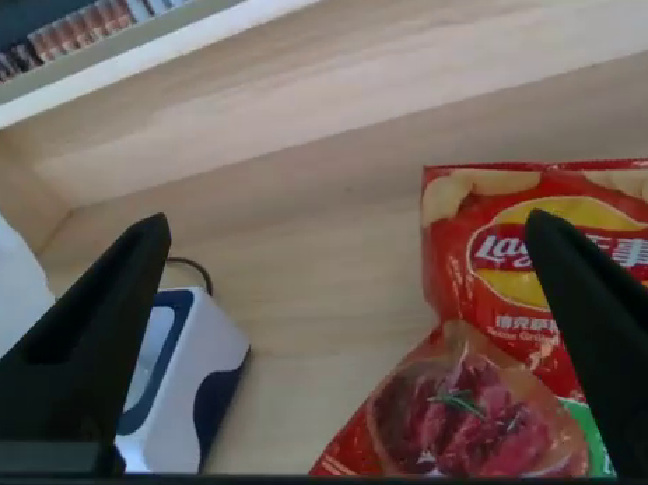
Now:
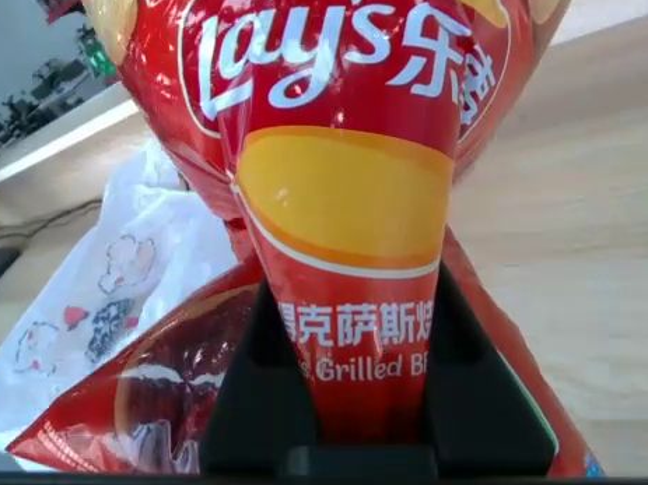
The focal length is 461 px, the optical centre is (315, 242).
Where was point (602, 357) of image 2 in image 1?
hidden
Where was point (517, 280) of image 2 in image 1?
[338, 365]
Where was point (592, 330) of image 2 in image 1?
hidden
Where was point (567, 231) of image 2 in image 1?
[389, 306]
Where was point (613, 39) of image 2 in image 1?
[430, 117]
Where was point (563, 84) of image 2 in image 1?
[388, 156]
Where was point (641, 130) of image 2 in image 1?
hidden
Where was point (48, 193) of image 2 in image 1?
out of view
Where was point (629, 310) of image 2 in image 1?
hidden
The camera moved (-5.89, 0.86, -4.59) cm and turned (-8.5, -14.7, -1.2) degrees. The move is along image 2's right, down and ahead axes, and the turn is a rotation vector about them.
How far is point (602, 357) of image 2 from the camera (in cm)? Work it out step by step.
Same point in image 1: hidden, so can't triangulate
Depth ≈ 27.5 cm
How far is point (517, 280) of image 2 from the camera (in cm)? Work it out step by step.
Same point in image 1: (338, 365)
Lens distortion: small
Corrected for the turn = (338, 365) rotated by (8.5, 14.7, 1.2) degrees = (457, 299)
Parallax in x = 457 − 517 = -60 px
Pixels from centre = 457 − 315 = 142 px
Depth = (focal length × move right − pixels from centre × move ahead) / parallax = (461 × (-5.89) − 142 × (-4.59)) / (-60) = (-2715.29 − (-651.78)) / (-60) = -2063.51 / (-60) = 34.4 cm
